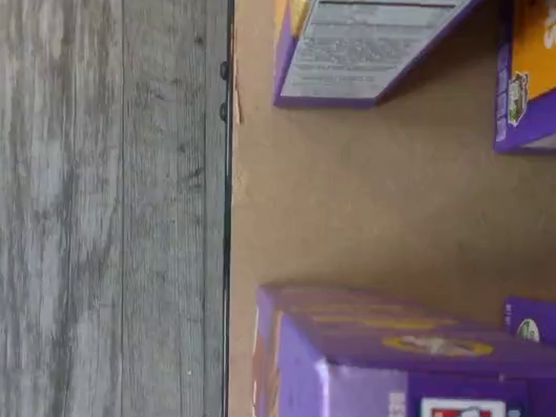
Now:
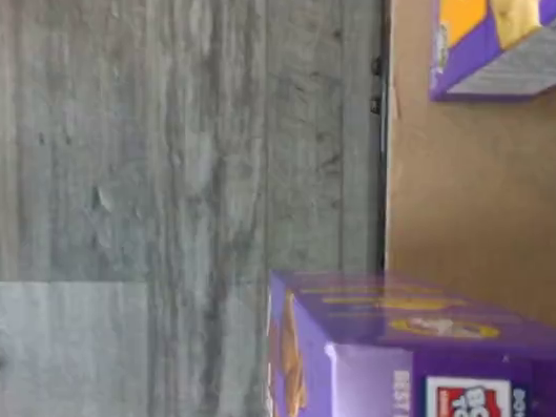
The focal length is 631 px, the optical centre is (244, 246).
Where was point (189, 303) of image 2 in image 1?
[35, 329]
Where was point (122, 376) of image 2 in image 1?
out of view
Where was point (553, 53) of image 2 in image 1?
[351, 39]
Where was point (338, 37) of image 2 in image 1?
[201, 42]
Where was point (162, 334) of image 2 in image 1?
[3, 364]
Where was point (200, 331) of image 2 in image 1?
[47, 361]
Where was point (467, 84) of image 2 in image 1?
[294, 84]
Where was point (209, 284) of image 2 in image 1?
[58, 308]
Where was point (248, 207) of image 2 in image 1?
[102, 223]
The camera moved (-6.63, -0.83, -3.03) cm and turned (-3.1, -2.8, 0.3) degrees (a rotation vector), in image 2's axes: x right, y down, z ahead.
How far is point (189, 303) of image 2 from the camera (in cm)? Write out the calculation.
In image 1: (35, 329)
Lens distortion: small
Corrected for the turn = (35, 329) rotated by (3.1, 2.8, -0.3) degrees = (70, 295)
Parallax in x = 70 - 189 = -119 px
Pixels from centre = 70 - 244 = -174 px
Depth = (focal length * move right - pixels from centre * move ahead) / parallax = (631 * (-6.63) - (-174) * (-3.03)) / (-119) = (-4183.53 - 527.22) / (-119) = -4710.75 / (-119) = 39.6 cm
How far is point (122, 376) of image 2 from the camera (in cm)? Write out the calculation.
In image 1: out of view, so can't triangulate
Estimated depth: about 40.6 cm
